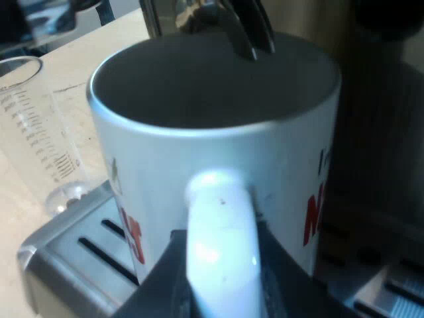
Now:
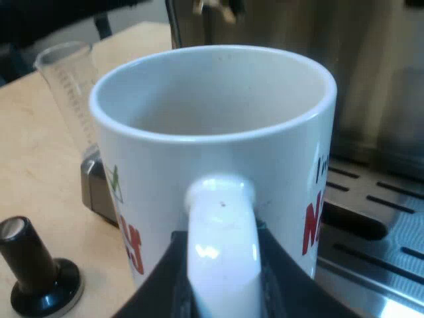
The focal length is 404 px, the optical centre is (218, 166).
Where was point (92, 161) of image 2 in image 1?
[32, 250]
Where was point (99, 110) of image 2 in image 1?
moved
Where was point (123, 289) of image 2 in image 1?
out of view
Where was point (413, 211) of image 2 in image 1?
out of view
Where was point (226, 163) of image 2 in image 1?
moved
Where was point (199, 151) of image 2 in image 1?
moved
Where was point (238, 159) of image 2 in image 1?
moved
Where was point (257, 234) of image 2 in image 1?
on the gripper
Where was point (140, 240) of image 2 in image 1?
moved
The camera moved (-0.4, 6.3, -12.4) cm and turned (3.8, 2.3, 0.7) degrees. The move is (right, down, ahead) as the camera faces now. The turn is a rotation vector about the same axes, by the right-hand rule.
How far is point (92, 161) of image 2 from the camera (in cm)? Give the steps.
Same point in image 1: (32, 250)
Lens distortion: small
Without the rotation = (32, 250) rotated by (-3.8, -2.3, -0.7) degrees = (10, 283)
Parallax in y = 283 − 161 = 122 px
Pixels from centre = 283 − 166 = 117 px
Depth = (focal length × move down − pixels from centre × move ahead) ÷ parallax = (404 × 6.3 − 117 × (-12.4)) ÷ 122 = (2545.2 − (-1450.8)) ÷ 122 = 3996 ÷ 122 = 32.8 cm
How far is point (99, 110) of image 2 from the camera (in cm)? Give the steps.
Same point in image 1: it moved, so can't triangulate
Depth by eye ≈ 12.8 cm
